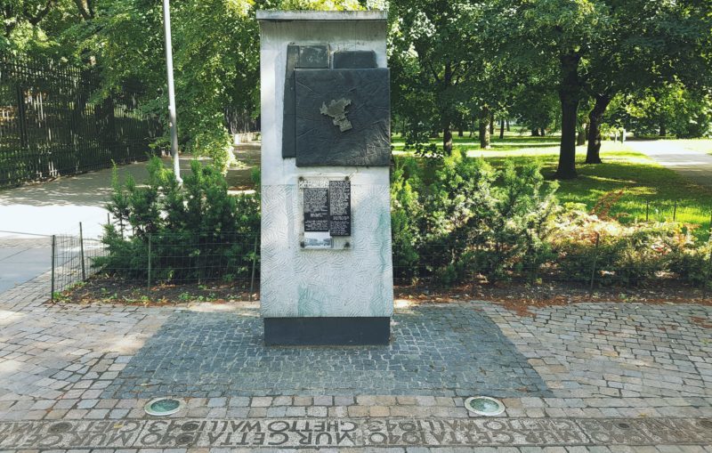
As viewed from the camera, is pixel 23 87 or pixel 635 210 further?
pixel 23 87

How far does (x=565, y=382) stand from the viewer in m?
6.21

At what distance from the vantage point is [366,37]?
678 cm

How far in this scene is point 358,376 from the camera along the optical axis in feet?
20.5

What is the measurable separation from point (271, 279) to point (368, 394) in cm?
185

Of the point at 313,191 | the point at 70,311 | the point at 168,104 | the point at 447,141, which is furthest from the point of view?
the point at 447,141

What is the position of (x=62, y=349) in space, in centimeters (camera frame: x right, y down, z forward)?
(-343, 144, 693)

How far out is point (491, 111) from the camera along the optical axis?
21.2 m

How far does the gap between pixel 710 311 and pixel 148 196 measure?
8819 millimetres

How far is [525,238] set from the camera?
944 cm

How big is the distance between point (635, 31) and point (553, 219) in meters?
10.4

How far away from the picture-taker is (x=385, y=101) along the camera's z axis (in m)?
6.76

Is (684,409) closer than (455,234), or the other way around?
(684,409)

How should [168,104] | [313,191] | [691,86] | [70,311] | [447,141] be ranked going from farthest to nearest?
[447,141]
[691,86]
[168,104]
[70,311]
[313,191]

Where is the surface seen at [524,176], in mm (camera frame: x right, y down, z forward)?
(2812, -831, 9867)

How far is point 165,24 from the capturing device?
13445 mm

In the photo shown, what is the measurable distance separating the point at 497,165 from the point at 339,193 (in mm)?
23359

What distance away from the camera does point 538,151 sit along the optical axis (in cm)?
3866

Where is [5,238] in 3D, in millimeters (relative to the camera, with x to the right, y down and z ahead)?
(-7554, 269, 12766)

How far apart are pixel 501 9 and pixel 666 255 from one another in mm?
10102

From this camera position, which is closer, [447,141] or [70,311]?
[70,311]

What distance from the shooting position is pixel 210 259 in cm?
956

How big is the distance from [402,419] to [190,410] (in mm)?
1972
